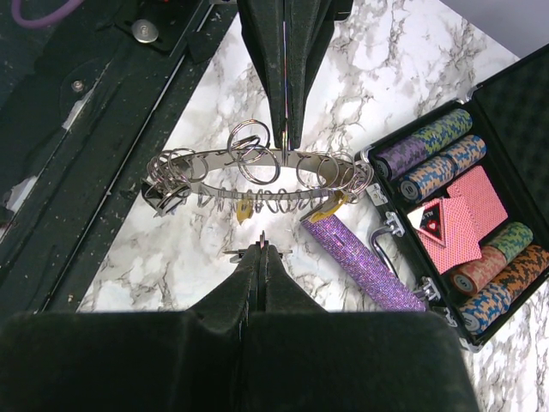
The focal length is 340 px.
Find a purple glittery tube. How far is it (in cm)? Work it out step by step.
Position in the image: (349, 252)
Edges: (351, 277), (374, 255)
Size in the image = sqrt((374 - 351)^2 + (277 - 255)^2) = 32 px
Physical size ≈ 3.8 cm
Depth = focal length * physical size / size in the image = 340 * 3.8 / 32 = 40.4 cm
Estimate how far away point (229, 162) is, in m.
0.179
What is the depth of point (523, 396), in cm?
48.4
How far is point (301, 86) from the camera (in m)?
0.149
